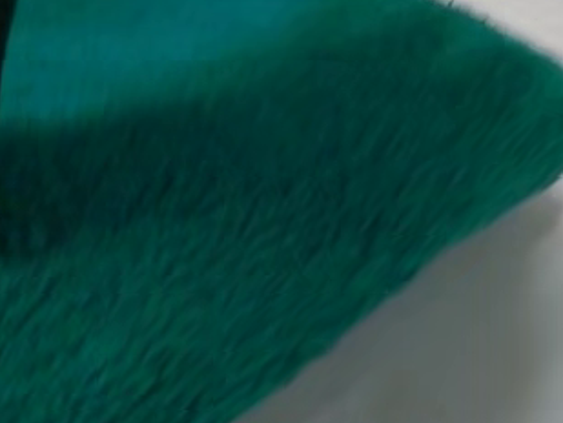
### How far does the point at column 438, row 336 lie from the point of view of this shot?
18.0 centimetres

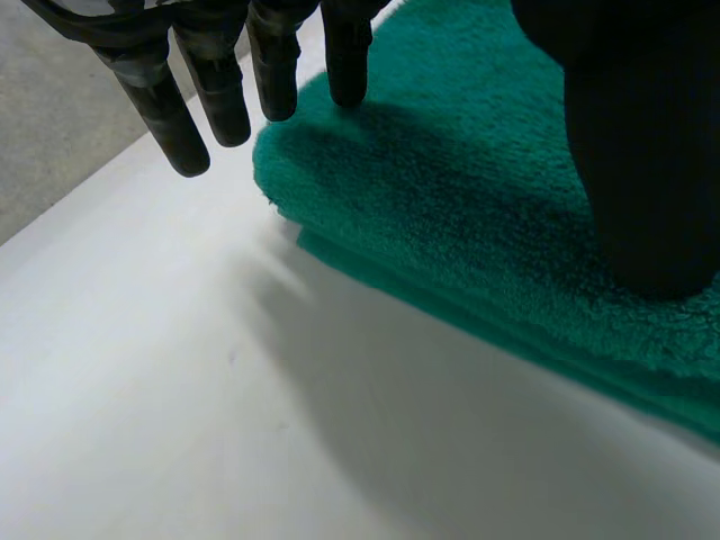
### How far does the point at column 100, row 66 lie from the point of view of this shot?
54.9 centimetres

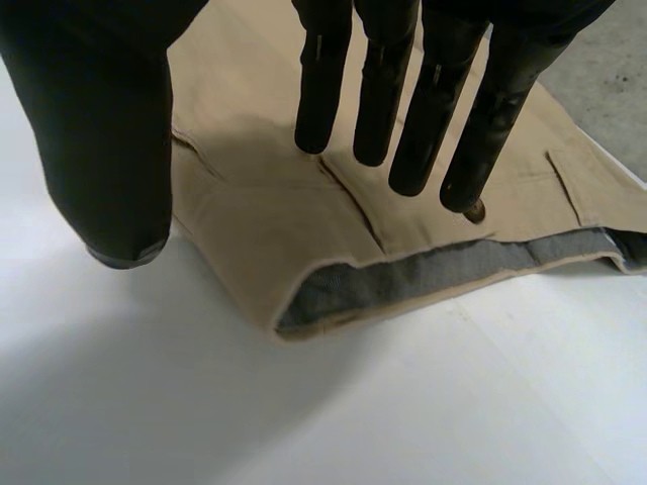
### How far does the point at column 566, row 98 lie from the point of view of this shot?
59.3 centimetres

